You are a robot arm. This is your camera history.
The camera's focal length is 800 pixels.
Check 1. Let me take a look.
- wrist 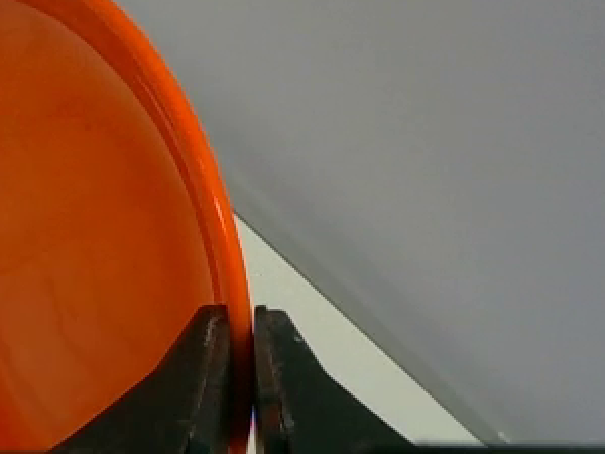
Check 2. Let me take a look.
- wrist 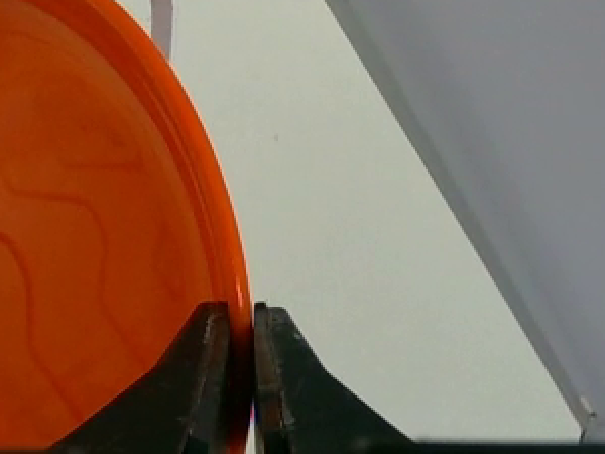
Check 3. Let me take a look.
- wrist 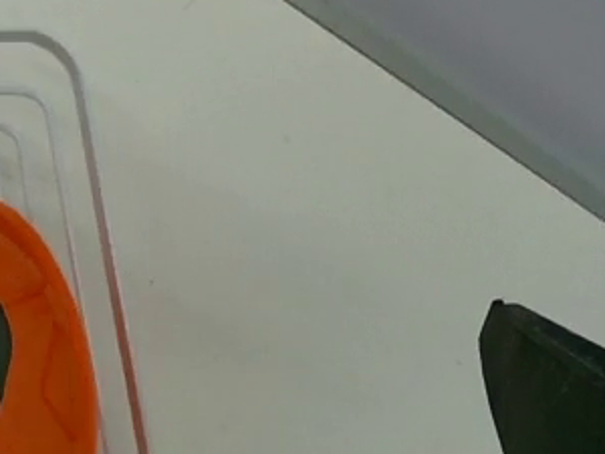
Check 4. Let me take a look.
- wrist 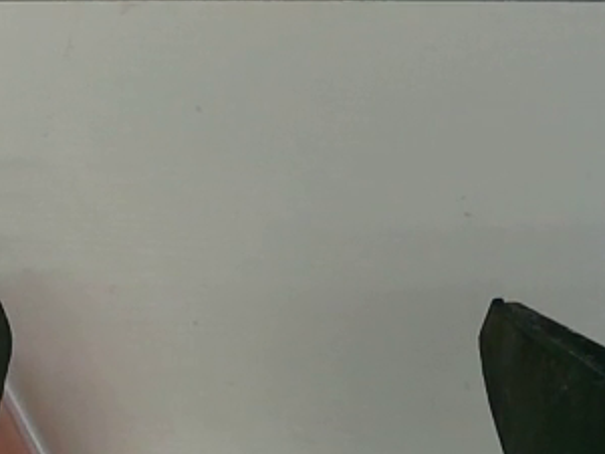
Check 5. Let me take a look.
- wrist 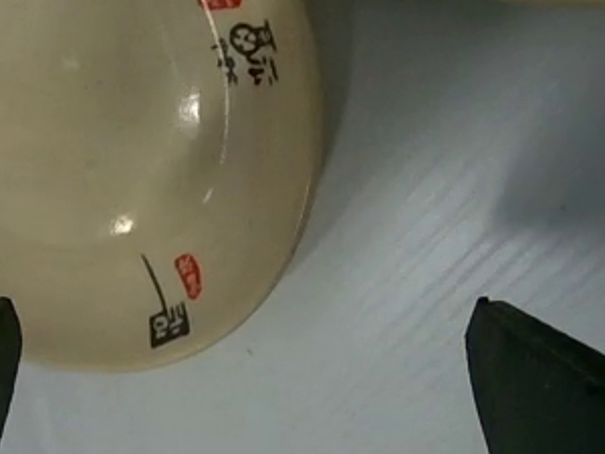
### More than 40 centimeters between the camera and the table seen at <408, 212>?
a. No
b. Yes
a.

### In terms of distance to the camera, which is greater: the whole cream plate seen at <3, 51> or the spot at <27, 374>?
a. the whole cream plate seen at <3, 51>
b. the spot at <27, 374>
b.

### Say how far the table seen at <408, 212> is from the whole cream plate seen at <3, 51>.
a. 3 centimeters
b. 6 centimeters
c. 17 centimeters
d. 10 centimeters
d.

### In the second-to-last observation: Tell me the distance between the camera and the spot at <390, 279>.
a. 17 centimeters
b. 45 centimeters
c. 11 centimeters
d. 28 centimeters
b.

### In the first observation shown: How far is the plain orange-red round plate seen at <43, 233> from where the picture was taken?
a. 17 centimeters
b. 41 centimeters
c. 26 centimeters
a.

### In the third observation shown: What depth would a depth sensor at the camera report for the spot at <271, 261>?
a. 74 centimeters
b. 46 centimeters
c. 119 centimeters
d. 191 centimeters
b.

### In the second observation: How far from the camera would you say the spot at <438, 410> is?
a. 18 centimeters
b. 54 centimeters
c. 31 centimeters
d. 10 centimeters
b.

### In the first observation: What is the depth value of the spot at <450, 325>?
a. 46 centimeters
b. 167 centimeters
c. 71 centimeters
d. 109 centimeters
c.

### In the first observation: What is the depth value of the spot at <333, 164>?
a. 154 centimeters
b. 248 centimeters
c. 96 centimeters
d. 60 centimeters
d.

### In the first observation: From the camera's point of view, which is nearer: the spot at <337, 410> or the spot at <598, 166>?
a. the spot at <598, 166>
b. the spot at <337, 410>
b.

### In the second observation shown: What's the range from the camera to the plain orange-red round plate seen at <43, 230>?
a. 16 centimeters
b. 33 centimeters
a.

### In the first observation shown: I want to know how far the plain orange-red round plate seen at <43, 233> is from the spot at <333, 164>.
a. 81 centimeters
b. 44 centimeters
b.

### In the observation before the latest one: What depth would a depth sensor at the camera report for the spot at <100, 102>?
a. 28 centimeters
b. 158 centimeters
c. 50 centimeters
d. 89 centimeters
c.

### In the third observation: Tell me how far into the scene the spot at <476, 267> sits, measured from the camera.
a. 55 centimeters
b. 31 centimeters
a.

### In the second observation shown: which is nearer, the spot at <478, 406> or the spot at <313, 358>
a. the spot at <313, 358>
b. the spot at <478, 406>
a.

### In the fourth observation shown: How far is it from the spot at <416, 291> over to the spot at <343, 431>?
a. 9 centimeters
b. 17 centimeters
a.

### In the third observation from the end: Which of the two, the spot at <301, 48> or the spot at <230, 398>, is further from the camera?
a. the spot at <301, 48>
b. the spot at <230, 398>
a.

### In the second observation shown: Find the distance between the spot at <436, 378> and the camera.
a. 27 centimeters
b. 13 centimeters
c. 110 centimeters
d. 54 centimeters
d.

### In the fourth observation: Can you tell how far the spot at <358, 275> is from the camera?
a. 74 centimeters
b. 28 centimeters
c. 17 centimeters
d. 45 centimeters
d.

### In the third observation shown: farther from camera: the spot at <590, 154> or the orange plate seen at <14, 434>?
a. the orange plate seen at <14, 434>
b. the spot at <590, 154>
b.

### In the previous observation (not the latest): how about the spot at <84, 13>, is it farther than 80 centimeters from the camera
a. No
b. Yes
a.

